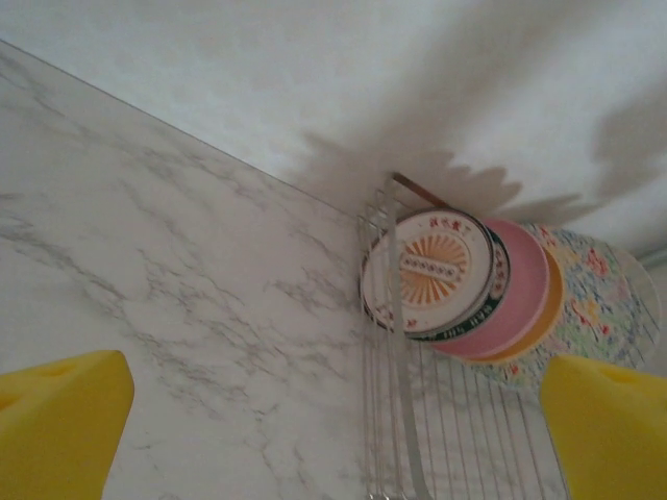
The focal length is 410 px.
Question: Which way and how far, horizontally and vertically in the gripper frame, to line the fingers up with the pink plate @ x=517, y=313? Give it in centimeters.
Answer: 20.9 cm to the right, then 22.6 cm down

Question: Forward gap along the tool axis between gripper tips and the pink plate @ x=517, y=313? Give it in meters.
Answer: 0.310 m

